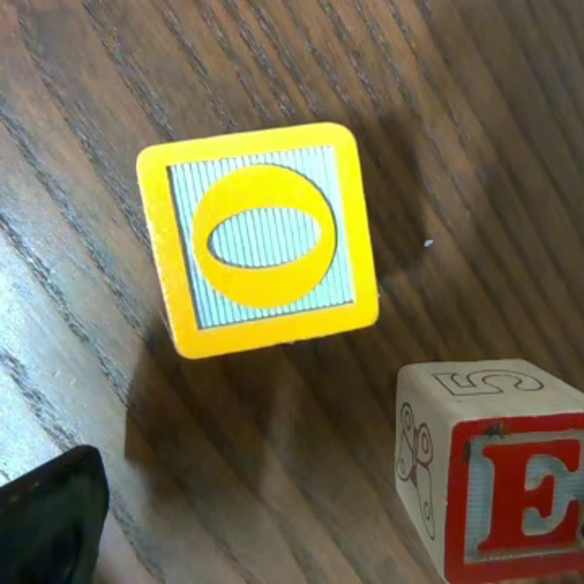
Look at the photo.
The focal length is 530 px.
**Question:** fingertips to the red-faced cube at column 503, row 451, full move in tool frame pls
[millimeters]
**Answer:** 26 mm to the right, 12 mm up and 6 mm back, relative to the hand.

